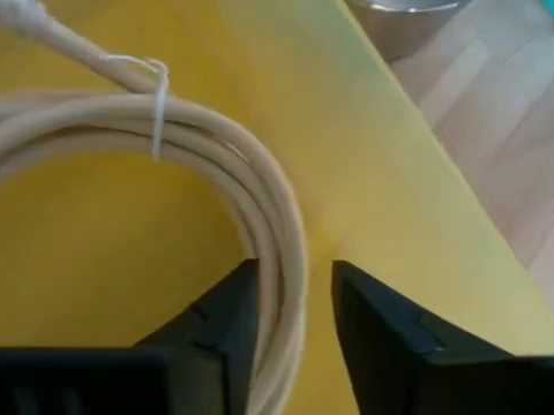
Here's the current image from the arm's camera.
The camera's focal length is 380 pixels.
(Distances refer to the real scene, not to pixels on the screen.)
Pixel 312,113 and pixel 533,121 are 12.2 cm apart.
The camera sees pixel 536,31 at a depth of 20.3 cm.
Comparing pixel 312,113 and pixel 507,133, the smaller distance from the camera belongs to pixel 312,113.
Along the camera's viewing axis, pixel 60,129 is 10.5 cm out.
Out of pixel 533,121 and pixel 308,292, the one further from the camera is pixel 533,121.
In camera coordinates, pixel 458,314 has a depth of 16.9 cm.
Pixel 308,292 lies at a distance from pixel 458,314 of about 7.2 cm.
